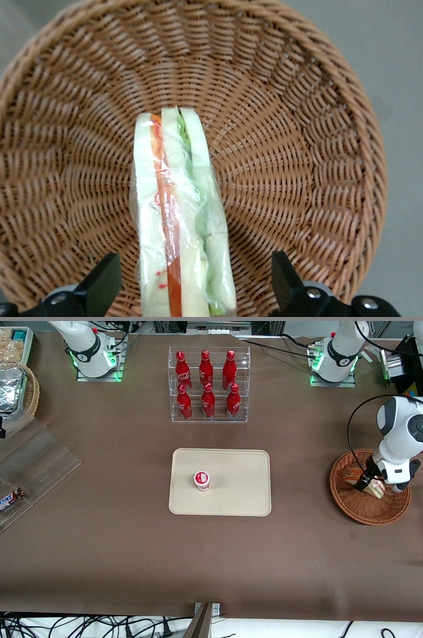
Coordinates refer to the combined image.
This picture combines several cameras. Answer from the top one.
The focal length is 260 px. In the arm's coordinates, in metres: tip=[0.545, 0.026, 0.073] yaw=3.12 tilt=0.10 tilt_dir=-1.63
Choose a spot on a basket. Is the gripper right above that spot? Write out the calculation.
Basket: pixel (297, 132)
Going straight down, the gripper lands at: (194, 244)
Gap right in the image ≈ 0.086 m
Gap up in the image ≈ 0.074 m
Image right, in the arm's axes = (cos(yaw), sin(yaw)) = (cos(3.12), sin(3.12)) = (-1.000, 0.022)
Image up, in the arm's axes = (-sin(yaw), cos(yaw)) = (-0.022, -1.000)
Move = gap right · image right + gap up · image up = 0.086 · (-1.000, 0.022) + 0.074 · (-0.022, -1.000) = (-0.088, -0.072) m
Target = tip + move = (0.545, 0.026) + (-0.088, -0.072) = (0.457, -0.046) m
Distance to move = √((-0.088)² + (-0.072)²) = 0.114 m
Lined up (within 0.02 m)? 0.114 ≥ 0.02, so no
